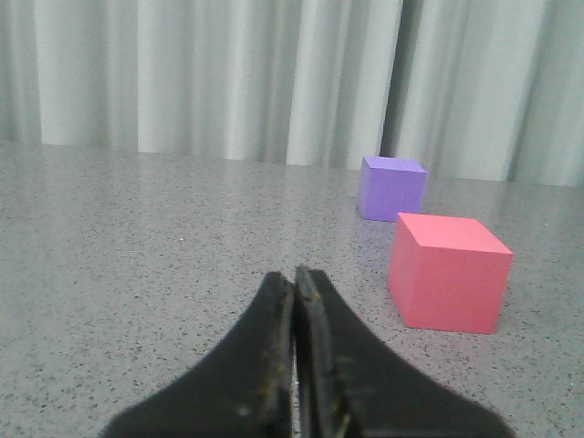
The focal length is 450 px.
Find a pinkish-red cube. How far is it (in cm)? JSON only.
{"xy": [449, 264], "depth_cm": 28.7}
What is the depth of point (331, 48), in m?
0.675
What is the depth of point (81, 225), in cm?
41.2
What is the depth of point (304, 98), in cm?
68.1
